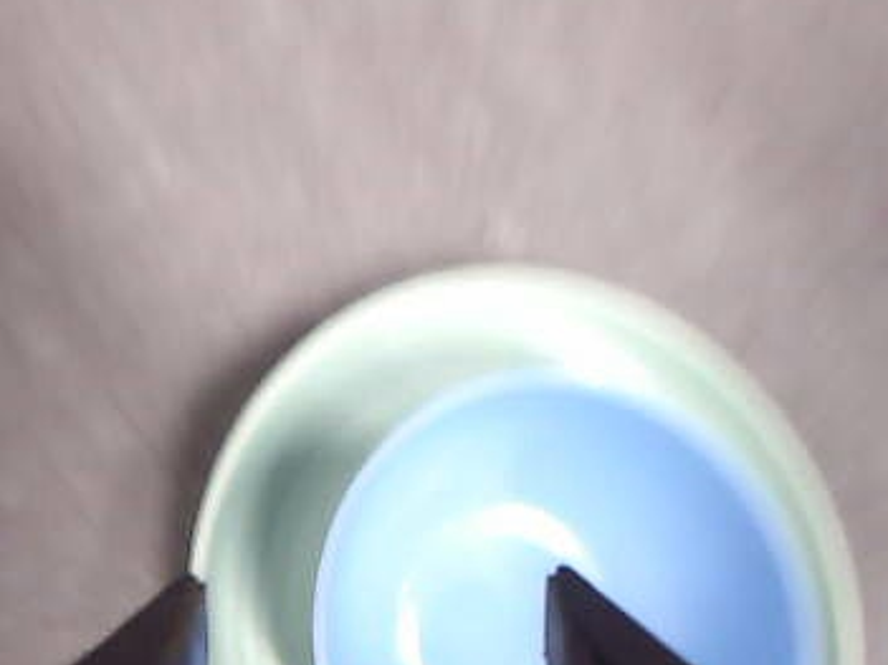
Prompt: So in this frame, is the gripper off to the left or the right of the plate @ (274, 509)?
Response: right

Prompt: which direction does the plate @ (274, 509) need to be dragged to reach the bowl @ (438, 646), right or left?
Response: right

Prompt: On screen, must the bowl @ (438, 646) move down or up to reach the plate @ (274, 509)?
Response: up

